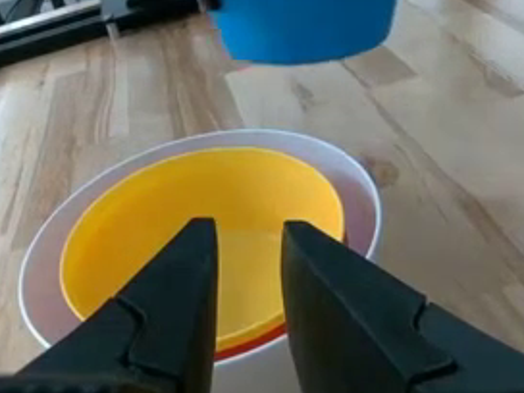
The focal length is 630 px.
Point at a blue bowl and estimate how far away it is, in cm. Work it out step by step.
Pixel: (309, 6)
Edge pixels: (213, 18), (395, 1)
Apparent size = √((395 - 213)² + (18 - 1)²) = 183 px
Actual size ≈ 9.7 cm
Distance = focal length · actual size / apparent size = 630 · 9.7 / 183 = 33.4 cm
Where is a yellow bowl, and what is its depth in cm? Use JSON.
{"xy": [249, 185], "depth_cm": 30.5}
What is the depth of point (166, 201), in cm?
31.4
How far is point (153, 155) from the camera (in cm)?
33.5
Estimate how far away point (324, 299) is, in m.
0.081
